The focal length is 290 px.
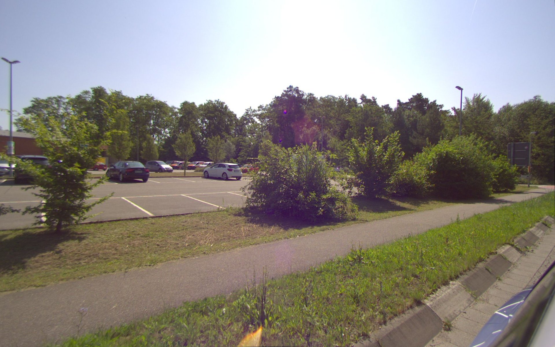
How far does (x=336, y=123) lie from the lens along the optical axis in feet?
249

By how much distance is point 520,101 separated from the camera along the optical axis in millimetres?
55600

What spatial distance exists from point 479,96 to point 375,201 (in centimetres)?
8020

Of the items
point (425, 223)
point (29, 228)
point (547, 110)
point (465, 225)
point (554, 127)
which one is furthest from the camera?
point (547, 110)

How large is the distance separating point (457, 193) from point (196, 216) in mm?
16775

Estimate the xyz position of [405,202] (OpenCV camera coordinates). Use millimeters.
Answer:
(6747, 1599, 14737)

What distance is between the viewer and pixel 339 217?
961cm

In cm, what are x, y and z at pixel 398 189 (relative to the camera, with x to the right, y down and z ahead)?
(721, 109, 1664)

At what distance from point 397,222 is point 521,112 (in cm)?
5878

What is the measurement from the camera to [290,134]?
226 feet

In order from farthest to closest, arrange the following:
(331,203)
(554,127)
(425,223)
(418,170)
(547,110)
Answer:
(547,110) > (554,127) > (418,170) > (331,203) > (425,223)

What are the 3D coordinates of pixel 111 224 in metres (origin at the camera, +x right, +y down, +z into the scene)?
(-4.19, 1.36, 7.42)

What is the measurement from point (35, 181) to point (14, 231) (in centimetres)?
148

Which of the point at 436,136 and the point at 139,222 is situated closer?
the point at 139,222

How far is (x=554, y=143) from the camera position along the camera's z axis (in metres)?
43.3

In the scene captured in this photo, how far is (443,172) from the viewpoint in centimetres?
1819

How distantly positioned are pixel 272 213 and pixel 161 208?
3.96 metres

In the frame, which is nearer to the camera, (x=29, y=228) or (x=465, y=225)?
(x=29, y=228)

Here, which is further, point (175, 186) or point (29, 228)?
point (175, 186)

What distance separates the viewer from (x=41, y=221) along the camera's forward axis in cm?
635

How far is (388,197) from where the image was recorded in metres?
15.6

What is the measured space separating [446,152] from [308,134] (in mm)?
45722

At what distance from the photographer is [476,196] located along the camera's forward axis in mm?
18235
